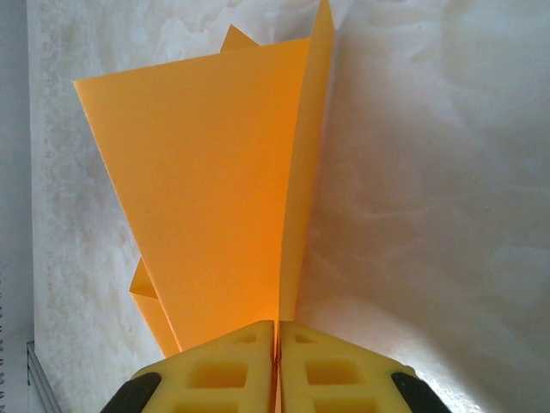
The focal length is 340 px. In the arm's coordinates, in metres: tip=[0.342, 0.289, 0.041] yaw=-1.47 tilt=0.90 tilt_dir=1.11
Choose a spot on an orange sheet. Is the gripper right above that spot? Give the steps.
Orange sheet: pixel (207, 139)
Going straight down, the gripper lands at: (342, 313)
Gap right in the image ≈ -0.019 m
Gap up in the image ≈ 0.056 m
Image right, in the arm's axes = (cos(yaw), sin(yaw)) = (cos(-1.47), sin(-1.47)) = (0.101, -0.995)
Image up, in the arm's axes = (-sin(yaw), cos(yaw)) = (0.995, 0.101)
Move = gap right × image right + gap up × image up = -0.019 × (0.101, -0.995) + 0.056 × (0.995, 0.101) = (0.054, 0.025) m
Target = tip + move = (0.342, 0.289) + (0.054, 0.025) = (0.396, 0.314) m
Length of the move = √(0.054² + 0.025²) = 0.060 m
Lined up (within 0.02 m)? 0.060 ≥ 0.02, so no
